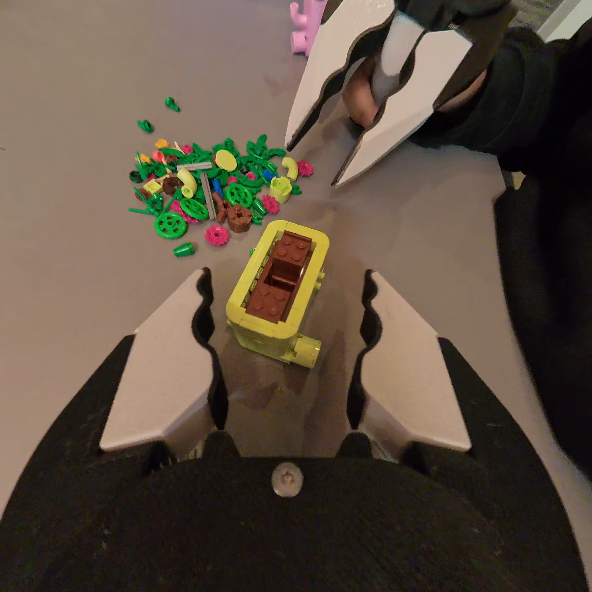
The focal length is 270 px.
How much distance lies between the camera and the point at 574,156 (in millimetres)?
222

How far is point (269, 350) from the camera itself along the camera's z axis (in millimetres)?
140

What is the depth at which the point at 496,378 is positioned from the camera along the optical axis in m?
0.194

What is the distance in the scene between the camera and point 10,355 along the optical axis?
12.5cm

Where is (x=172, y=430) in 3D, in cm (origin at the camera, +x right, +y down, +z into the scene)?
(-2.9, 3.1, 6.1)

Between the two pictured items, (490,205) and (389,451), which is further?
(490,205)

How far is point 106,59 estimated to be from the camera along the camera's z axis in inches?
8.28

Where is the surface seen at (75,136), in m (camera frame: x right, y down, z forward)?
(-0.149, -0.107, 0.178)

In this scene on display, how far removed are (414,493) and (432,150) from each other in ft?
1.055

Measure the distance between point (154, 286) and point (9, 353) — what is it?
7.0 centimetres

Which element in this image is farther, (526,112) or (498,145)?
(498,145)

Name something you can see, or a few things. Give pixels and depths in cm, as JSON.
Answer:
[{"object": "lime-green brick box", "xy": [276, 299], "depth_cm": 12.5}]

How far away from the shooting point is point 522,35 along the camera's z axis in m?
0.245

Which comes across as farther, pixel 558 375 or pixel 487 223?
pixel 487 223

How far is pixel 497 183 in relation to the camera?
289 millimetres

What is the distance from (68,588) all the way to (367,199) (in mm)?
246

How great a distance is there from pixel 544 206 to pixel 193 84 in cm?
32.0

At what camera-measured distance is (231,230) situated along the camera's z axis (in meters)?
0.182
